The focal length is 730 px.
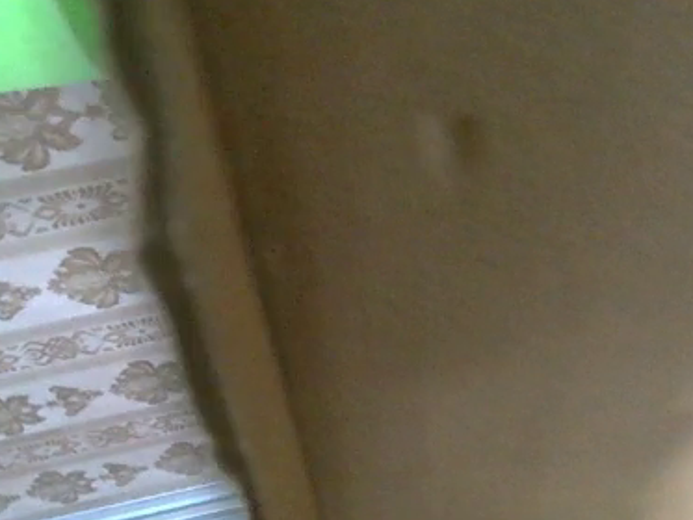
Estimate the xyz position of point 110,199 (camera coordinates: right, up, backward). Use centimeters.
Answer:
(-16.3, 4.1, -50.3)

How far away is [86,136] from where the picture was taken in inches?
18.28

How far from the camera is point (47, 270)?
21.02 inches

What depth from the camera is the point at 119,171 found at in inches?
19.22

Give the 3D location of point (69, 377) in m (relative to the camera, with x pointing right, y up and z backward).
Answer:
(-0.241, -0.103, -0.625)

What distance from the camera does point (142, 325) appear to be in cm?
59.8

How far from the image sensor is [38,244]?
0.52 meters

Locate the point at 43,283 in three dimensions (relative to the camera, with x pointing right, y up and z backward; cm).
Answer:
(-22.8, -1.8, -54.2)

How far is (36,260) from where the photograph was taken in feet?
1.73

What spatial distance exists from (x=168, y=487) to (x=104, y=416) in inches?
6.14

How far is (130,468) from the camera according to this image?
0.74 metres

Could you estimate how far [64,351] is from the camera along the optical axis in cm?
60.0

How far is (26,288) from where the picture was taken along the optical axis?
0.54 m
